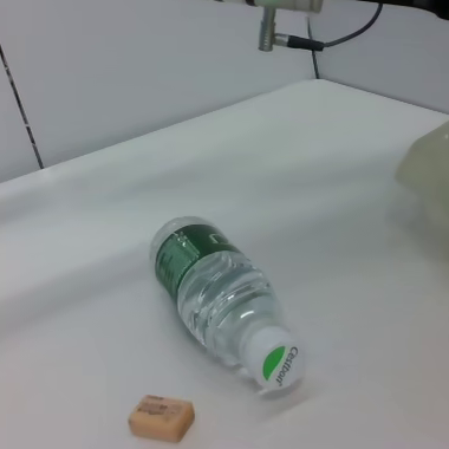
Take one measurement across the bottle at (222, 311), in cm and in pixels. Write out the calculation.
True size: about 6.0 cm
Edges: (194, 339), (262, 273)
Size in the image = sqrt((262 - 194)^2 + (339 - 273)^2) = 95 px
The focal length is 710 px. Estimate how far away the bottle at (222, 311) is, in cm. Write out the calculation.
Depth = focal length * true size / size in the image = 710 * 6.0 / 95 = 44.8 cm
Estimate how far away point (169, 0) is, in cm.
91.3
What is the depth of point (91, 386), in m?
0.470
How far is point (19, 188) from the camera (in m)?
0.856
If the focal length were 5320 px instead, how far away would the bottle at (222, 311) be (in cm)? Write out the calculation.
Depth = focal length * true size / size in the image = 5320 * 6.0 / 95 = 336.0 cm
